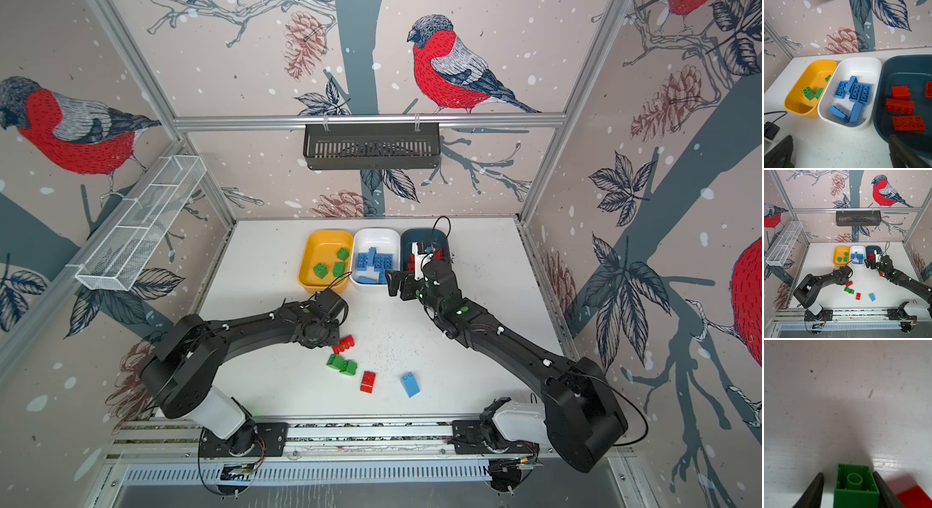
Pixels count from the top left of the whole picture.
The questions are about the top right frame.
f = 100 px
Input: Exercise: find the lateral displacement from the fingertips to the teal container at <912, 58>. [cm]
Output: 21.7 cm to the right
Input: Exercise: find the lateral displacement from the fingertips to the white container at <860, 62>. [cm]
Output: 7.9 cm to the right
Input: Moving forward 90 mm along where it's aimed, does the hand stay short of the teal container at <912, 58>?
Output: yes
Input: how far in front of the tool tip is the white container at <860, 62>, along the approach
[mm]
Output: ~310 mm
